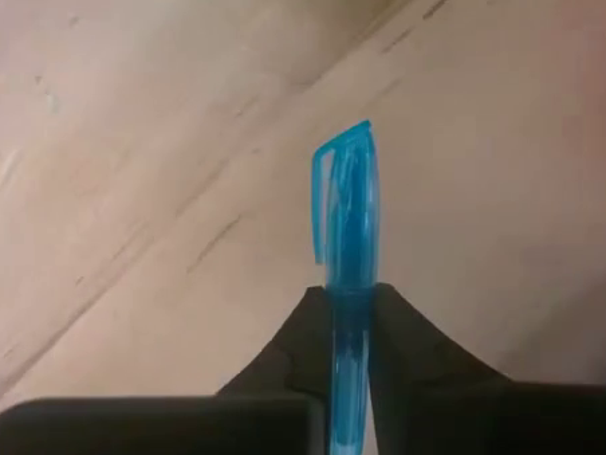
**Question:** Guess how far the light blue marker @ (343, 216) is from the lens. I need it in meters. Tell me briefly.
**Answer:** The camera is 0.108 metres from the light blue marker @ (343, 216).

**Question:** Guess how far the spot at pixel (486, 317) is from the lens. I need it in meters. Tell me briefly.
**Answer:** The camera is 0.149 metres from the spot at pixel (486, 317).

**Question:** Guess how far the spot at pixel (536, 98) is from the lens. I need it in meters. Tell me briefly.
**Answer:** The camera is 0.134 metres from the spot at pixel (536, 98).

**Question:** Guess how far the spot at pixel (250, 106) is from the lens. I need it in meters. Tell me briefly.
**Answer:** The camera is 0.135 metres from the spot at pixel (250, 106).

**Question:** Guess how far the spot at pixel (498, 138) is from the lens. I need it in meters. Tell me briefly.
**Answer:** The camera is 0.136 metres from the spot at pixel (498, 138).

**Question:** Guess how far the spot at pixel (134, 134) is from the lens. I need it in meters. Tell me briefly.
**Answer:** The camera is 0.137 metres from the spot at pixel (134, 134).

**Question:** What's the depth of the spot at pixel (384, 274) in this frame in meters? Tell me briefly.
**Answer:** Roughly 0.146 metres.

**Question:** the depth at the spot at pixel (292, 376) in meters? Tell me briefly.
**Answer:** The camera is 0.062 metres from the spot at pixel (292, 376).

